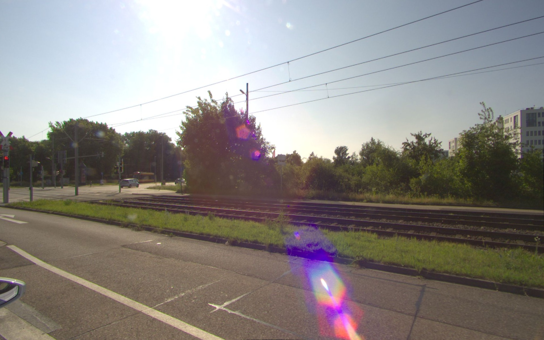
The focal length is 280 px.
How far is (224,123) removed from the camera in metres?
27.3

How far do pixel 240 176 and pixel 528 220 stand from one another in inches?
1043

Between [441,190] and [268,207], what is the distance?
47.1 feet

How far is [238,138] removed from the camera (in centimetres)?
2868

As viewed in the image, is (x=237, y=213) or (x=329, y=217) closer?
(x=329, y=217)

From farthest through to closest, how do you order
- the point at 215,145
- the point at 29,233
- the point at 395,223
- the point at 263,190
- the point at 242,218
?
the point at 215,145 > the point at 263,190 > the point at 242,218 > the point at 395,223 > the point at 29,233

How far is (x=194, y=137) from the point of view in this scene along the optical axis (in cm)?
3128

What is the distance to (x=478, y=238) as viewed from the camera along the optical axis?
776cm

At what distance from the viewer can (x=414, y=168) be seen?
22.3 meters

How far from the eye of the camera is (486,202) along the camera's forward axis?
53.9ft

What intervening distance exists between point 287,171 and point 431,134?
21377mm

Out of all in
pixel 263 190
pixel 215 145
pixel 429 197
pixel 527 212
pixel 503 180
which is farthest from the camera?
pixel 215 145

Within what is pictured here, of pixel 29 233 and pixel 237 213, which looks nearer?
pixel 29 233

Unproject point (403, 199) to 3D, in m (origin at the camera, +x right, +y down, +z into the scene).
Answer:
(9.05, 1.59, 19.19)

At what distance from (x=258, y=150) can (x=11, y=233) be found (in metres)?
22.5

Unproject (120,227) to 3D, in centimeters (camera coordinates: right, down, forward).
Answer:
(-497, 164, 912)

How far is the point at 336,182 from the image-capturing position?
2347 centimetres

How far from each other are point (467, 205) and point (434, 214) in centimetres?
672

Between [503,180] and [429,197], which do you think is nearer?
[503,180]

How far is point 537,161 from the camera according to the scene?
54.6 ft

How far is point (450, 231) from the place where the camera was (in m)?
8.46

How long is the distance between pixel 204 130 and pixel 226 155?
3.51 meters

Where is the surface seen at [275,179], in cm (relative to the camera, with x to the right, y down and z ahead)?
(33, 42, 2698)
